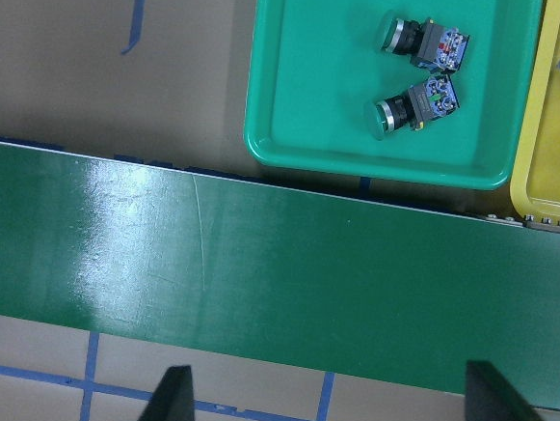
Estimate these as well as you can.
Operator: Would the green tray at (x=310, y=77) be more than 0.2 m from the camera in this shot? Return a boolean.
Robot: True
